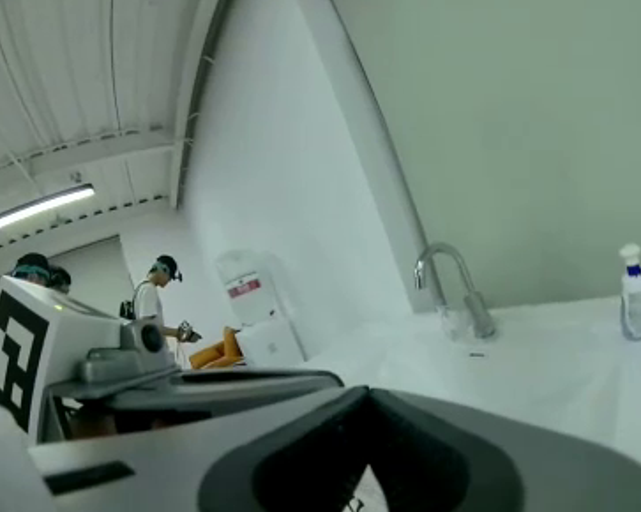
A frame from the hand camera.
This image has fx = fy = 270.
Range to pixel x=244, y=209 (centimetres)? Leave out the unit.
169.4
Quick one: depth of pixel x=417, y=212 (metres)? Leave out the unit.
0.854
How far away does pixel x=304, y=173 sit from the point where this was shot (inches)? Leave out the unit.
41.9
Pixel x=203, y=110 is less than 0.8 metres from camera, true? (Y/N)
N
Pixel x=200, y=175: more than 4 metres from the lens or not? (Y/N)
N
